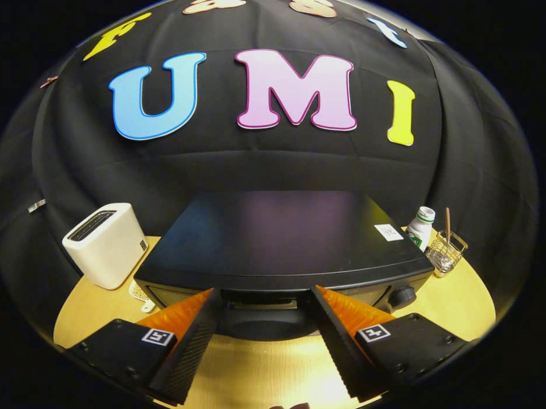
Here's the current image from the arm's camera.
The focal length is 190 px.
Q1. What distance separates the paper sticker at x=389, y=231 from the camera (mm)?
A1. About 211 millimeters.

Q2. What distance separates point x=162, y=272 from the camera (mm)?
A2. About 148 millimeters.

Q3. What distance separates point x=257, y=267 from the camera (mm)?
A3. About 162 millimeters.

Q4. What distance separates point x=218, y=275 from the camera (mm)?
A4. About 150 millimeters.

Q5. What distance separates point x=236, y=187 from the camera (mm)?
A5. About 585 millimeters.

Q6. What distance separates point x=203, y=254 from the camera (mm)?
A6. About 176 millimeters.

